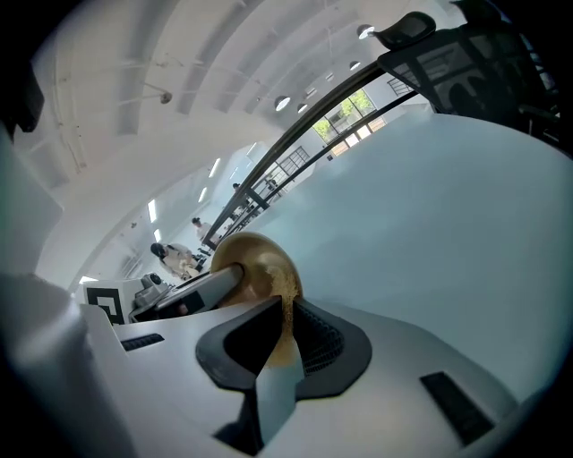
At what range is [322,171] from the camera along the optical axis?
0.57 metres

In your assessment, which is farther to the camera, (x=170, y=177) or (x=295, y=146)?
(x=295, y=146)

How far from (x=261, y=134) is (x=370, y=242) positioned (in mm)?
5812

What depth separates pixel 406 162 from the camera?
0.629ft

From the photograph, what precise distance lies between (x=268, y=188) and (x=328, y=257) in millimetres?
4783

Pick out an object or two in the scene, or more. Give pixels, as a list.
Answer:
- bowl (258, 261)

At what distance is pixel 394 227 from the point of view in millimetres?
142

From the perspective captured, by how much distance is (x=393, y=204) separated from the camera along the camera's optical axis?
0.545 feet

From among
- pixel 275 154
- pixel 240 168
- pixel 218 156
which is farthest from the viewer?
pixel 240 168

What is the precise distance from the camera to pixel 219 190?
5.74m

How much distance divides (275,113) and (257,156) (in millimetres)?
2211

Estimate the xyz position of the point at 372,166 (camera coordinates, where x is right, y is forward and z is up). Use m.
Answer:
(0.205, 0.279, 0.151)

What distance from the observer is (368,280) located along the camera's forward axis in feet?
0.41

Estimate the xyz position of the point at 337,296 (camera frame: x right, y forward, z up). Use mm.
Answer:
(57, 139, -76)

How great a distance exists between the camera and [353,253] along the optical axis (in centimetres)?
16.7

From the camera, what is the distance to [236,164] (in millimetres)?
5515

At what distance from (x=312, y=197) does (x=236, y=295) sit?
1.216ft

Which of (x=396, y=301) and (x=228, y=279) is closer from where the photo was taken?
(x=396, y=301)
